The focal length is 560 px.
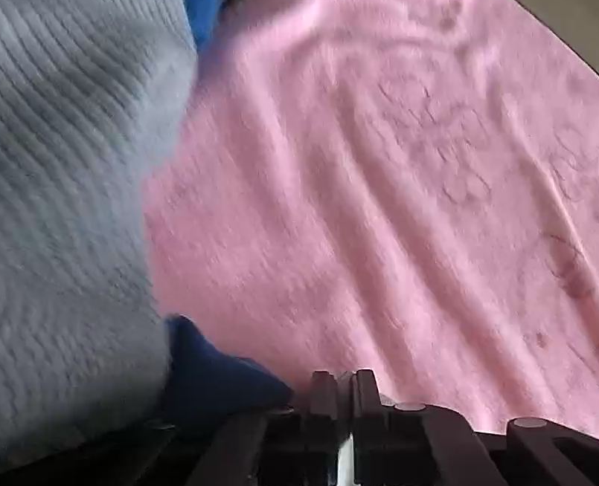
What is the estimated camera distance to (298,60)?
0.734 feet

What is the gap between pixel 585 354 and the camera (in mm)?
230

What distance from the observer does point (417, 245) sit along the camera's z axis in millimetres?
210

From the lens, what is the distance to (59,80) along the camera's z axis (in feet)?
0.283

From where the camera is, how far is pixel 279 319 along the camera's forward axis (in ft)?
0.571

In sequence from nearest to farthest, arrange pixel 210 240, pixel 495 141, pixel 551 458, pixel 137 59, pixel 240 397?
1. pixel 551 458
2. pixel 137 59
3. pixel 240 397
4. pixel 210 240
5. pixel 495 141

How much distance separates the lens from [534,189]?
258 mm

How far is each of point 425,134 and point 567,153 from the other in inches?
4.21

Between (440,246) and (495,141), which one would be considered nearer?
(440,246)

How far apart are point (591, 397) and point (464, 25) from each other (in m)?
0.215

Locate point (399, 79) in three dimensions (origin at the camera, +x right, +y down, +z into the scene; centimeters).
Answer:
(4.5, -7.7, 24.6)

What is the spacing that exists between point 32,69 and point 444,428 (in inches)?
3.77

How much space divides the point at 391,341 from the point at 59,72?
141 millimetres

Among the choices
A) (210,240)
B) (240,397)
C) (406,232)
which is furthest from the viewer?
(406,232)

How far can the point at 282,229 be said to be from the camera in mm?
188

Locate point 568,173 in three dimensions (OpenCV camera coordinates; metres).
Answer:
(0.149, -0.039, 0.280)

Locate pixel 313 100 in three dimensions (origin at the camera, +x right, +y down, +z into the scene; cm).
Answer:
(0.5, -5.8, 21.8)

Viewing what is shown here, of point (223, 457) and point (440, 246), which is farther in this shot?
point (440, 246)

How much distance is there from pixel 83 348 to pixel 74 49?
0.052 m

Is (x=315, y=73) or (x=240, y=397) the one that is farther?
(x=315, y=73)

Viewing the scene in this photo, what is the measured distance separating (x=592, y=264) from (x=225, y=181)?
0.189 meters

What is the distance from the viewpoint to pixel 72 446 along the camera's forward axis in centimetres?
8.3

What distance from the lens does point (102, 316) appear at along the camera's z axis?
0.285 feet
